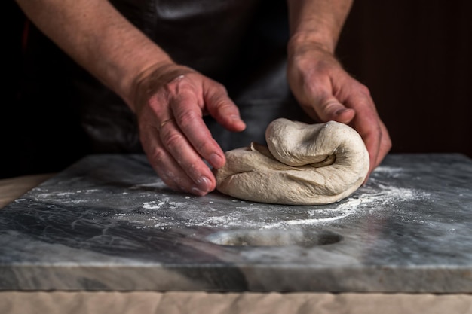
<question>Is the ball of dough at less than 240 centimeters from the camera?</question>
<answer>yep</answer>
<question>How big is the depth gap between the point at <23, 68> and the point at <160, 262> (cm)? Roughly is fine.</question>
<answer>~69 centimeters</answer>
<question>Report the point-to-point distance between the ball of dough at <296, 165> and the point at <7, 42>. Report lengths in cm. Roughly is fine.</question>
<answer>~69 centimeters</answer>
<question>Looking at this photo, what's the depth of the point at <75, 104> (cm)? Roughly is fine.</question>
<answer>~169 centimeters</answer>
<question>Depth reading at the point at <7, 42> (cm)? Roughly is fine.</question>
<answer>~172 centimeters</answer>
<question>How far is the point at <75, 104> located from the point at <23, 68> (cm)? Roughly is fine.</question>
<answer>~12 centimeters</answer>
